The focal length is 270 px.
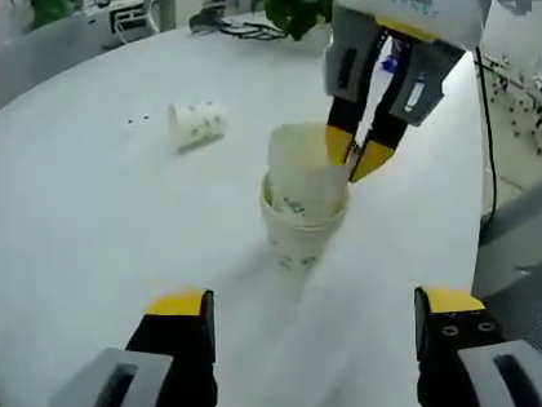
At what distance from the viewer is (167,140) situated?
0.431 meters

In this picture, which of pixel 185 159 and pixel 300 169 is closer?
pixel 300 169

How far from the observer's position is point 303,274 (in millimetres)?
286

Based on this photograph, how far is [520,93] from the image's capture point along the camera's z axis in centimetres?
291.3

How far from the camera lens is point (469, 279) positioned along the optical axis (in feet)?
0.883

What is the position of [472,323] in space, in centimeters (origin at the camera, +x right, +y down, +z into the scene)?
(6.2, 4.2, 6.4)

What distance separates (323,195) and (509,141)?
3.122 metres

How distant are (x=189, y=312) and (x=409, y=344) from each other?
238 millimetres

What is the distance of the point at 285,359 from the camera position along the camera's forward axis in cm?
22.6

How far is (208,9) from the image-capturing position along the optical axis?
2.869 ft

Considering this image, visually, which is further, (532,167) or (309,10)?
(532,167)

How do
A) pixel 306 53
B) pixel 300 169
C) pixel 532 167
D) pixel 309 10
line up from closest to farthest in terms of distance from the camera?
pixel 300 169
pixel 309 10
pixel 306 53
pixel 532 167

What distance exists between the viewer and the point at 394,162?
0.416 meters

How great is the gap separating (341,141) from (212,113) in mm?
276

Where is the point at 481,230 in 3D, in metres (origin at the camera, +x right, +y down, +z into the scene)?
(0.348, 0.059, 0.359)

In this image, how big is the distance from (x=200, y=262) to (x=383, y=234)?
0.221m

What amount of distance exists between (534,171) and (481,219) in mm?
2598

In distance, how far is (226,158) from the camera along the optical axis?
0.407 m

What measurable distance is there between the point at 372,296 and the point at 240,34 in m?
0.972

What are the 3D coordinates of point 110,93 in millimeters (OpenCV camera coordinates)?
(-406, -246, 548)

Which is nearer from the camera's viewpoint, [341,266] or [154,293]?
[154,293]

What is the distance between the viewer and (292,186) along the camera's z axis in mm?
198

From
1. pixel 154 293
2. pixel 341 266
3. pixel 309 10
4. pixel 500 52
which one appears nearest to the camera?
pixel 154 293
